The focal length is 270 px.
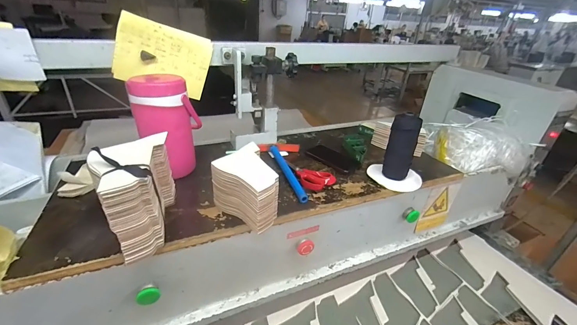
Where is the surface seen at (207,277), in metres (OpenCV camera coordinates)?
(-0.191, 0.274, 0.642)

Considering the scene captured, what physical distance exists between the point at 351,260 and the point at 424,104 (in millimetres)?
853

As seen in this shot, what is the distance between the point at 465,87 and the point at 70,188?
1.341m

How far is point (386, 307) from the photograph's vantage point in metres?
0.737

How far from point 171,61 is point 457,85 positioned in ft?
3.521

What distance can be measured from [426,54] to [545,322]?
981 mm

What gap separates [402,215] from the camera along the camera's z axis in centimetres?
75.0

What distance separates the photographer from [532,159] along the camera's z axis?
90.3cm

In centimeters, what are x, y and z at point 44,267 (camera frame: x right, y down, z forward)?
(-39.2, 16.8, 43.4)

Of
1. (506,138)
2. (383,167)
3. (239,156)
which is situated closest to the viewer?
(239,156)

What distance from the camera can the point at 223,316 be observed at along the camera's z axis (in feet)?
2.005

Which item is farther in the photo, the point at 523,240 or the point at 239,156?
the point at 523,240

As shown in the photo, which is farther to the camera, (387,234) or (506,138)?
(506,138)

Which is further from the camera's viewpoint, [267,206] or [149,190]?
[267,206]

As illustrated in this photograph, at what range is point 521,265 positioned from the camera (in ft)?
2.968

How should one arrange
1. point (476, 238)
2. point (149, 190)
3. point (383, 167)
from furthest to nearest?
point (476, 238), point (383, 167), point (149, 190)

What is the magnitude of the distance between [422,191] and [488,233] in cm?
55.5

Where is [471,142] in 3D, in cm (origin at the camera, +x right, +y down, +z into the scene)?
(56.3, -6.1, 83.1)

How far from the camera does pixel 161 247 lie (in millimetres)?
475

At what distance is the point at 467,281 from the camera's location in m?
0.827

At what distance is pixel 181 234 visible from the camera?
0.510 metres

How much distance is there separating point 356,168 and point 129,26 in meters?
0.672

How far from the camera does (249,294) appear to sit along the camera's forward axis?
2.094ft
